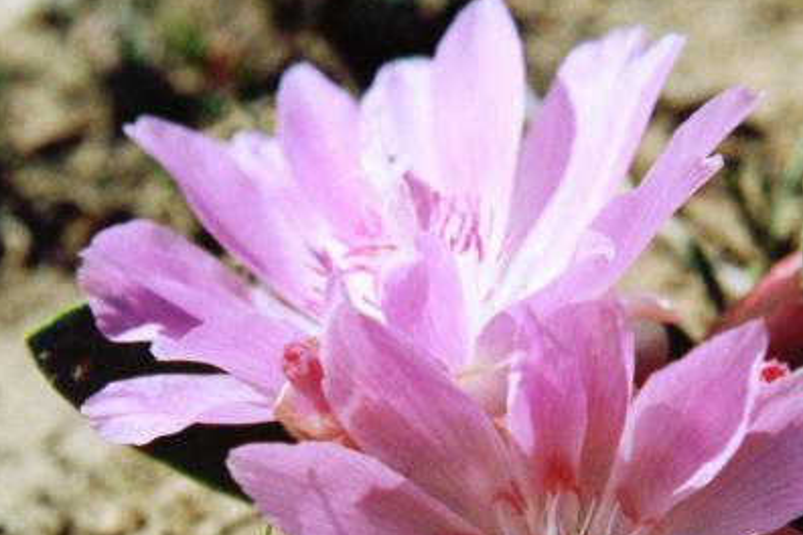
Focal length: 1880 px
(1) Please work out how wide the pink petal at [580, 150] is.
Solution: Around 0.3 inches
